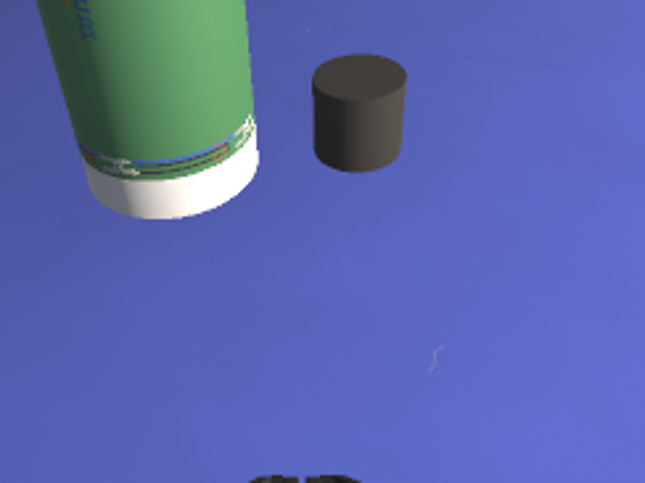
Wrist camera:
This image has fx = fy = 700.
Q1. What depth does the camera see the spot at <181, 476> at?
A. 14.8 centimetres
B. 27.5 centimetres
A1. A

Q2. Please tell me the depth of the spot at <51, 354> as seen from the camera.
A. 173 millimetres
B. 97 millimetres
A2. A

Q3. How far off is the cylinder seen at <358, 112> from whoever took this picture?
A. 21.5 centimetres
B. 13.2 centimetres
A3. A

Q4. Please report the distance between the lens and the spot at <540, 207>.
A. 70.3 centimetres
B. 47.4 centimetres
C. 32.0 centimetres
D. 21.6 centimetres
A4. D

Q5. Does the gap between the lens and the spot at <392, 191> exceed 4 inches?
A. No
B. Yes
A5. B

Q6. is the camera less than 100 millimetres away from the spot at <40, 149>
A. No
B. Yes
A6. A

